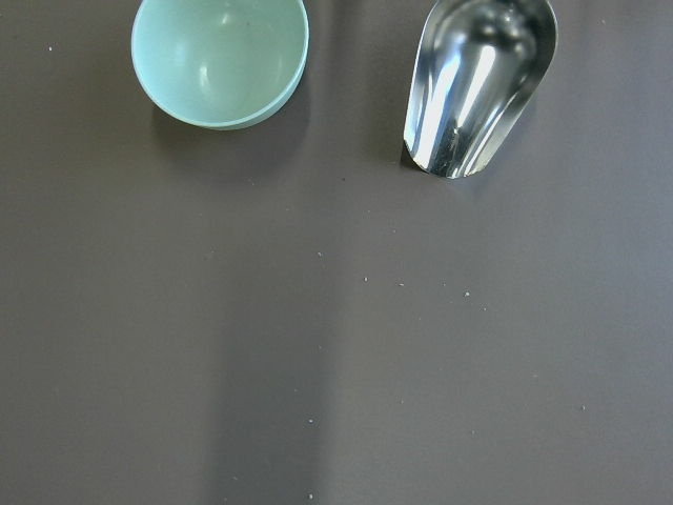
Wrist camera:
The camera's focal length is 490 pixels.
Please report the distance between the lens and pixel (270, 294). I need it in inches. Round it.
That's 16 inches.
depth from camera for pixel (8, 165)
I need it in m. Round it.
0.43 meters, roughly.
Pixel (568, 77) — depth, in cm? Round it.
About 39 centimeters.
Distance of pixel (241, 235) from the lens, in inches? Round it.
Around 16 inches.
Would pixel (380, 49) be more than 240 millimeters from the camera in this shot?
yep
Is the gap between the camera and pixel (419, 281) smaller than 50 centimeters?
yep
